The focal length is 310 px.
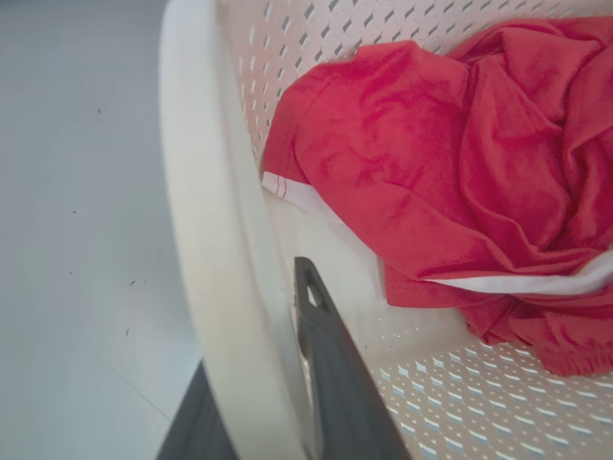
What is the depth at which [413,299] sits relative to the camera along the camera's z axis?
20.2 cm

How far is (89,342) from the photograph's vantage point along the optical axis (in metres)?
0.19

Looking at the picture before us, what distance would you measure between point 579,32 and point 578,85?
0.125ft

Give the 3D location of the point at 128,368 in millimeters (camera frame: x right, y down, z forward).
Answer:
(-120, 93, 198)

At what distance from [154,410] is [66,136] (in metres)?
0.20

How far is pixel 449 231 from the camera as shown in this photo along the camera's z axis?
192mm

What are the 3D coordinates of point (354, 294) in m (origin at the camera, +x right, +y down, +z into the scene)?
(0.031, 0.043, 0.209)

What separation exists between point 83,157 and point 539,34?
0.29 meters

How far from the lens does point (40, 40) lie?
0.20 meters

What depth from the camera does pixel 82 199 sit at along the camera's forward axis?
0.20 m

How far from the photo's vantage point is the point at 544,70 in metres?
0.19

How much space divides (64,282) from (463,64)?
29.4 cm

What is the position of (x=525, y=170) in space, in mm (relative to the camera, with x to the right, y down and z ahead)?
(127, -34, 189)

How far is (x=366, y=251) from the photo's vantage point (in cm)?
21.3

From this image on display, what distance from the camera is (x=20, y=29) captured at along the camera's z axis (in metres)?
0.20

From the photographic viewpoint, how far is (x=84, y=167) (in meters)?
0.20

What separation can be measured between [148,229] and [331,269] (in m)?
0.13

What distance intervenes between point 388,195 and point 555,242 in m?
0.10
